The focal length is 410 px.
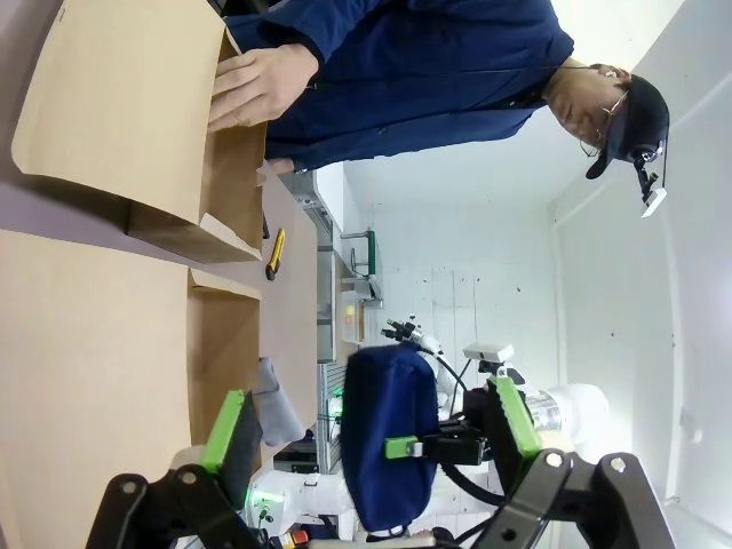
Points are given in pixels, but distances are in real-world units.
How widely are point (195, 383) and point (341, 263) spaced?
67.32 inches

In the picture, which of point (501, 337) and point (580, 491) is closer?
point (580, 491)

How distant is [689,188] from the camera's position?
1.724m

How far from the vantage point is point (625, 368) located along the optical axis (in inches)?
94.19

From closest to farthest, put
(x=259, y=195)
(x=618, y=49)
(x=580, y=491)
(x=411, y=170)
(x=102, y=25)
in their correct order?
(x=580, y=491)
(x=102, y=25)
(x=259, y=195)
(x=618, y=49)
(x=411, y=170)

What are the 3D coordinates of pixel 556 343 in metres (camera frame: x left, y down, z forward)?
(-1.769, 0.585, 3.547)

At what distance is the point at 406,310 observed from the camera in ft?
12.260

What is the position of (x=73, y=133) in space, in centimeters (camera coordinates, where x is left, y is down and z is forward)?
(19.5, -9.8, 21.5)

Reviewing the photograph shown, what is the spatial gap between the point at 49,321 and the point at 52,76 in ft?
0.532

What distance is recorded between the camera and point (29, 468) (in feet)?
0.564

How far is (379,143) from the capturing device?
29.27 inches

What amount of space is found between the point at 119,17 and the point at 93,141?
0.109m

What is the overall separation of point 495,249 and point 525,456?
390.4 cm

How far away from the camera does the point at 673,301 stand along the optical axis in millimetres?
1904

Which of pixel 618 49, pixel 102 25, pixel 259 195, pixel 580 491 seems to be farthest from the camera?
pixel 618 49

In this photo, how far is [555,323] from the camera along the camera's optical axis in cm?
359.1

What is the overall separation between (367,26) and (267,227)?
415 millimetres

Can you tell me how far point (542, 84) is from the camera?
620 millimetres

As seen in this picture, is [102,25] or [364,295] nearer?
[102,25]

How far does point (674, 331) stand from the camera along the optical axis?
1.873 metres

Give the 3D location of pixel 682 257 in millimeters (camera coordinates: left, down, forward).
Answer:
(-1752, -126, 1822)

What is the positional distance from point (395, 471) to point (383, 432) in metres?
0.050

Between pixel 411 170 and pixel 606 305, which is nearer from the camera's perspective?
pixel 606 305
